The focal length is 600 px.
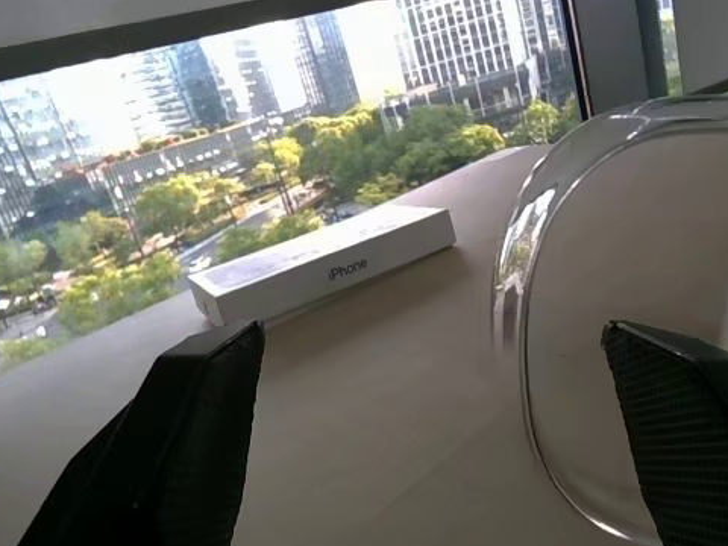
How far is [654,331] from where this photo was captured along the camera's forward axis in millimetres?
93

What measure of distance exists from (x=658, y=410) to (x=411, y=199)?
48.4 centimetres

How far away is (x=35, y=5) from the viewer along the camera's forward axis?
1.792ft

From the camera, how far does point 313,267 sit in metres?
0.360

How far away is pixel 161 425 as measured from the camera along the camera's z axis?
0.217ft

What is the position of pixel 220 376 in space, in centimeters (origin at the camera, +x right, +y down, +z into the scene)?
(-1.8, 1.3, 7.8)

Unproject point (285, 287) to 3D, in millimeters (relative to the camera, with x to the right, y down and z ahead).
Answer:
(-44, 8, 353)

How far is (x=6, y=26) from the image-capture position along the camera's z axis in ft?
1.755

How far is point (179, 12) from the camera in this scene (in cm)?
61.9

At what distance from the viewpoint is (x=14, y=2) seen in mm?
537

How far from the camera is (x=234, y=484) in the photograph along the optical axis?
8.0 centimetres

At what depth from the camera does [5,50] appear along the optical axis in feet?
1.744

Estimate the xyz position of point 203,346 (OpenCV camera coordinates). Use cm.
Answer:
(-2.2, 1.0, 8.4)
